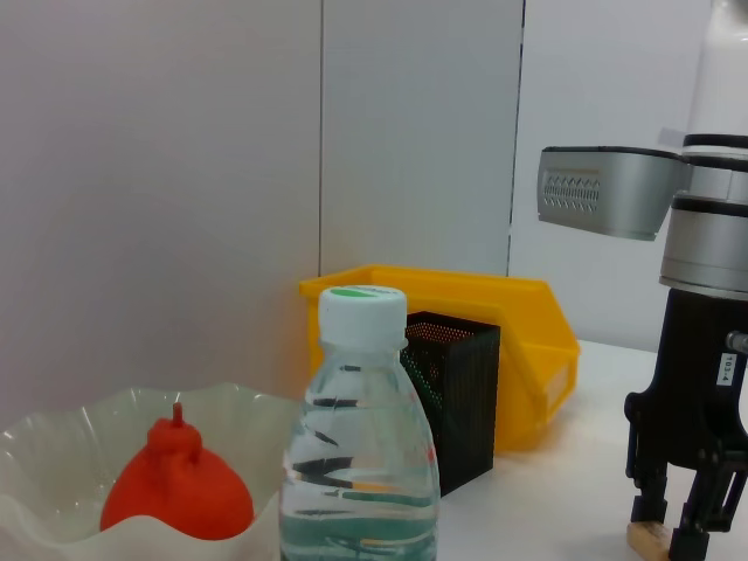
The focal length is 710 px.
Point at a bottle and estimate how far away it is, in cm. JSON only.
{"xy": [359, 491], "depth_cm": 24.4}
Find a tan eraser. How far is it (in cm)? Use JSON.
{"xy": [648, 538], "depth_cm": 41.6}
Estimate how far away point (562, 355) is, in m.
0.647
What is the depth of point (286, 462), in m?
0.265
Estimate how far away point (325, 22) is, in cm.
64.5
